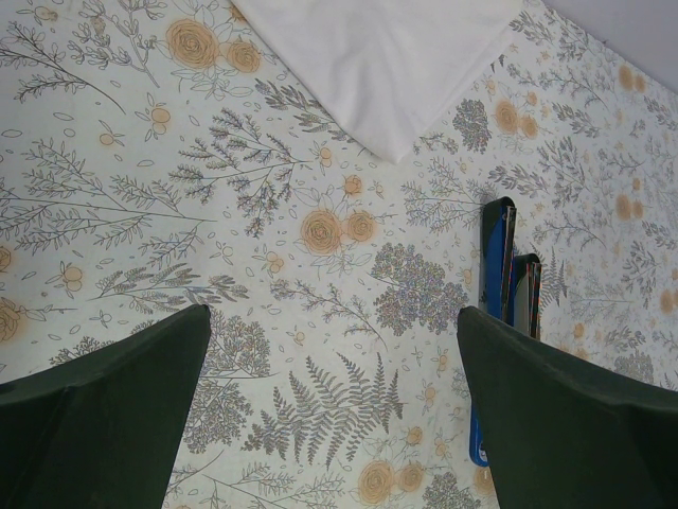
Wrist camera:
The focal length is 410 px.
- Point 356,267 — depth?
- Roughly 0.383 m.
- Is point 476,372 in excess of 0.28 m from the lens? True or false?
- False.
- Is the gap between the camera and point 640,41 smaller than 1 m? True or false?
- True.
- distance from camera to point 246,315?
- Roughly 0.332 m.
